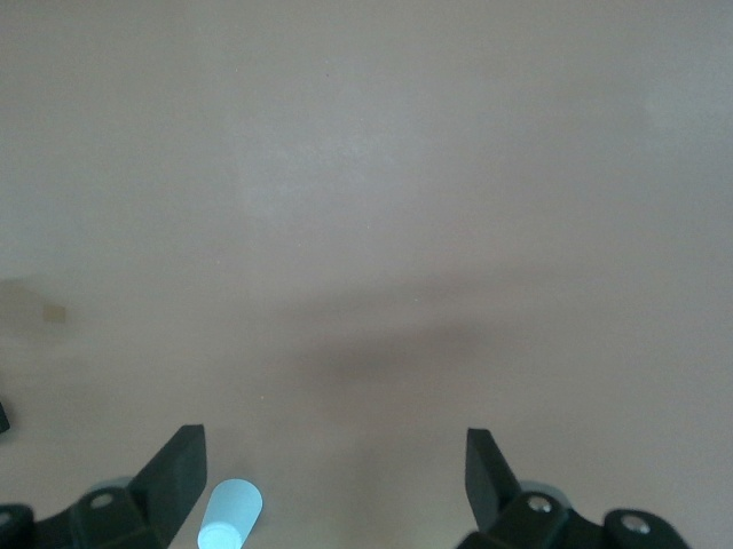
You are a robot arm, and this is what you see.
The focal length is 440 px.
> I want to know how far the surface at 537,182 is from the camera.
approximately 59.0 cm
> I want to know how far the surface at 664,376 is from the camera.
approximately 63.5 cm
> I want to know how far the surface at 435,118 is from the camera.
approximately 57.4 cm
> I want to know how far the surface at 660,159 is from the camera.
approximately 59.0 cm
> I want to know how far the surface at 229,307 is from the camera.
approximately 60.3 cm
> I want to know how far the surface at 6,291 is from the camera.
approximately 59.2 cm
